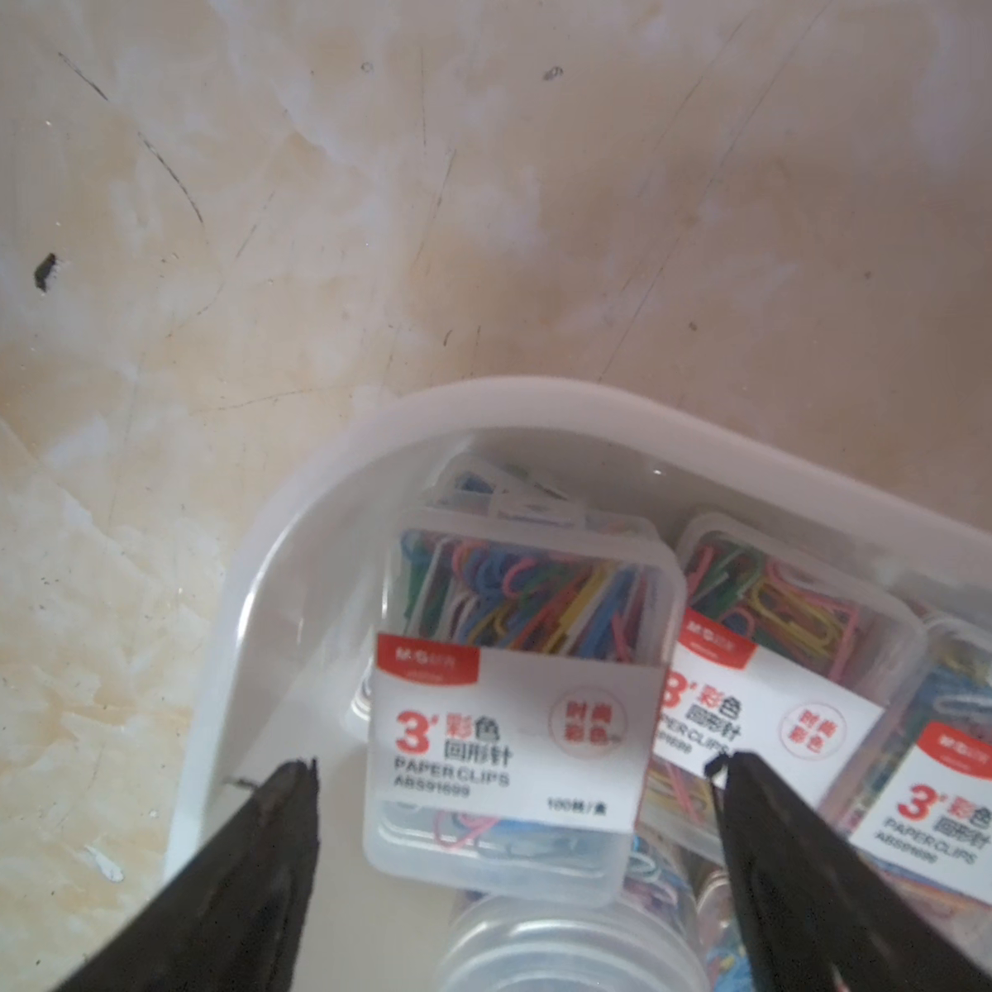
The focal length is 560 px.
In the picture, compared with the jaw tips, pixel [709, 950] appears lower.
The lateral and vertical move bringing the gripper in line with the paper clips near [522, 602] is 0.1 cm to the right and 2.9 cm up.
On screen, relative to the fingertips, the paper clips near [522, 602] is higher.
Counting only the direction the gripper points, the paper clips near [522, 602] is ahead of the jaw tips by 1.4 cm.
